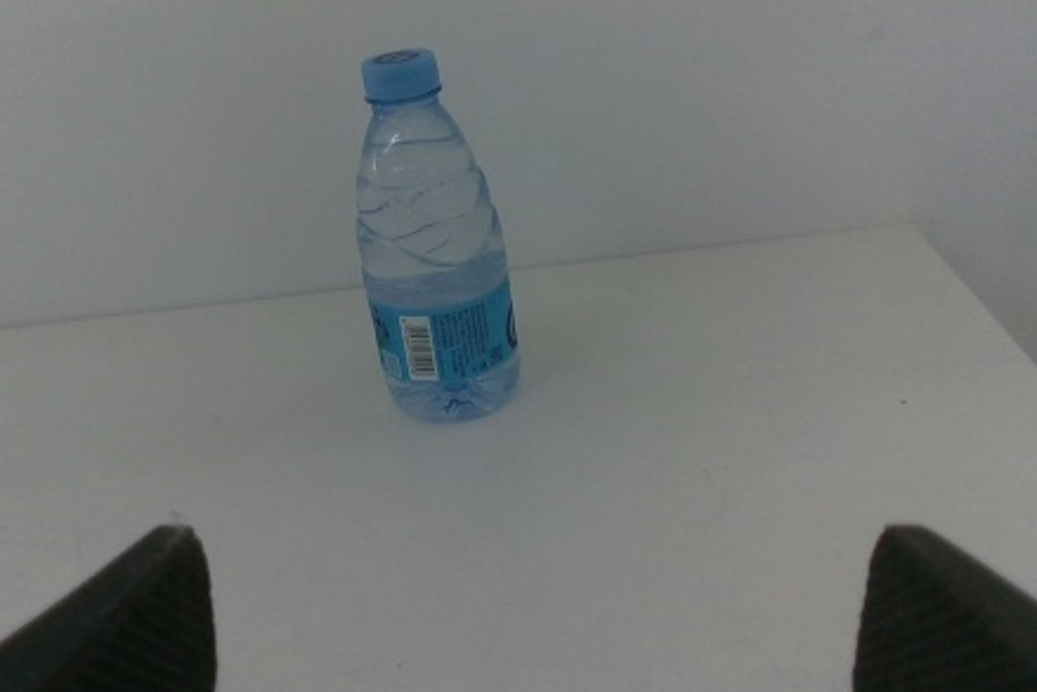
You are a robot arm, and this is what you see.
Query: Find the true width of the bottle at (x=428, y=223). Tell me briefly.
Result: The bottle at (x=428, y=223) has a width of 0.061 metres.
